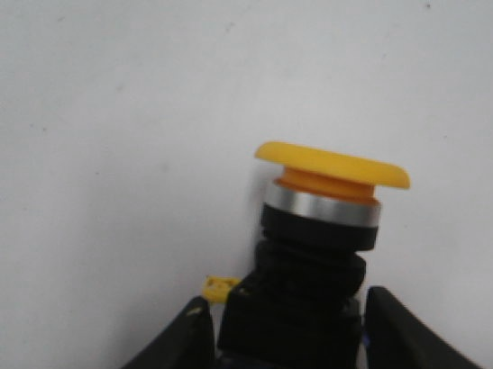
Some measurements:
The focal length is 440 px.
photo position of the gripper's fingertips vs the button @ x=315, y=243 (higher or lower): lower
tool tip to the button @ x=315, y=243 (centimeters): 3
